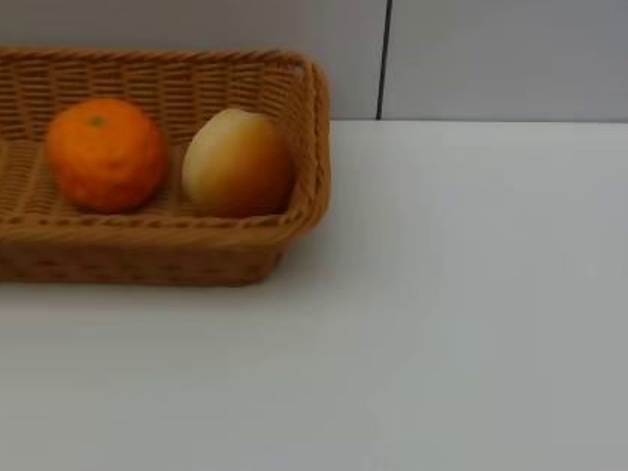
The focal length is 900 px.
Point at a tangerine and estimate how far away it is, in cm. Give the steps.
Location: (103, 143)
Opposite edges: (54, 173), (161, 137)
Apparent span = √((161 - 54)² + (173 - 137)²) = 113 px
Actual span ≈ 7.2 cm
Depth = focal length · actual span / apparent span = 900 · 7.2 / 113 = 57.3 cm
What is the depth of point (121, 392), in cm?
49.9
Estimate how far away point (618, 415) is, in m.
0.485
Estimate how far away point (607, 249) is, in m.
0.581
